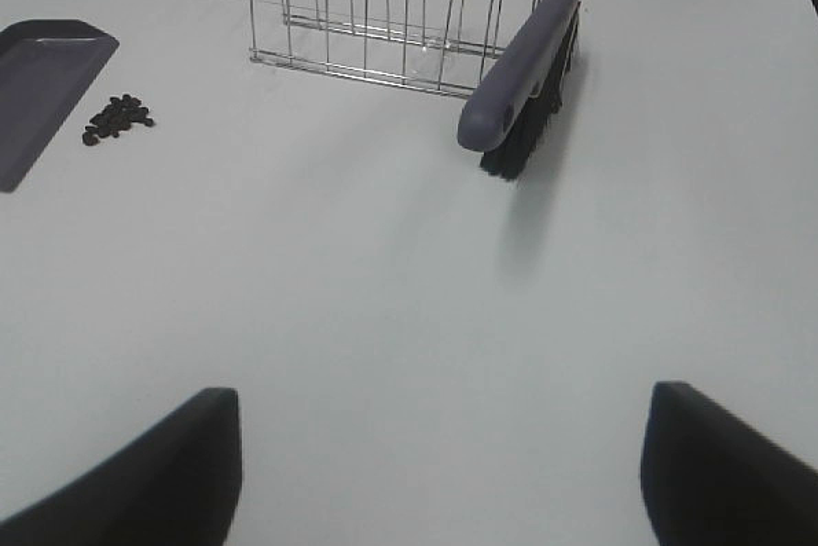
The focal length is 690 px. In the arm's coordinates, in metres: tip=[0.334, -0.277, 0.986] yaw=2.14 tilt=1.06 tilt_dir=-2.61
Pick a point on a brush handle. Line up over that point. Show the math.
Brush handle: pixel (517, 74)
Spot straight below the gripper: below the image
Offset right in the image ≈ 0.065 m
Offset up in the image ≈ 0.315 m
Image right, in the arm's axes = (cos(yaw), sin(yaw)) = (cos(2.14), sin(2.14)) = (-0.539, 0.842)
Image up, in the arm's axes = (-sin(yaw), cos(yaw)) = (-0.842, -0.539)
Move = offset right × image right + offset up × image up = 0.065 × (-0.539, 0.842) + 0.315 × (-0.842, -0.539) = (-0.300, -0.115) m
Goal = tip + move = (0.334, -0.277) + (-0.300, -0.115) = (0.034, -0.392) m
Length of the move = √((-0.300)² + (-0.115)²) = 0.321 m
Lined up to begin with (within 0.02 m)? 0.321 ≥ 0.02, so no
